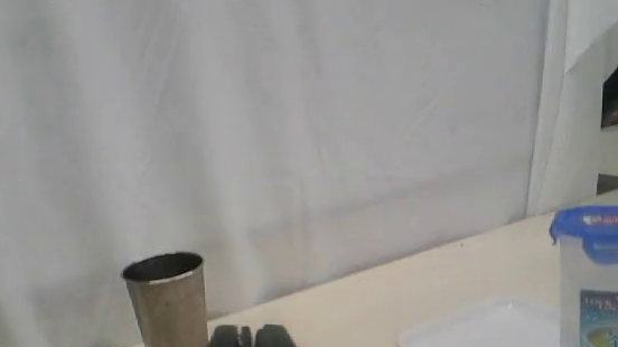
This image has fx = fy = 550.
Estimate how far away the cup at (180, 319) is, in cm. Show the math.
Real size ≈ 7.1 cm
Edge pixels: (140, 331), (206, 312)
Size in pixels = sqrt((206 - 140)^2 + (331 - 312)^2) = 69 px
Depth = focal length * real size / size in pixels = 550 * 7.1 / 69 = 56.6 cm
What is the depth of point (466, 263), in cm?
85.6
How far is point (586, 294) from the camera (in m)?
0.471
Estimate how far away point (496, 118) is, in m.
0.943
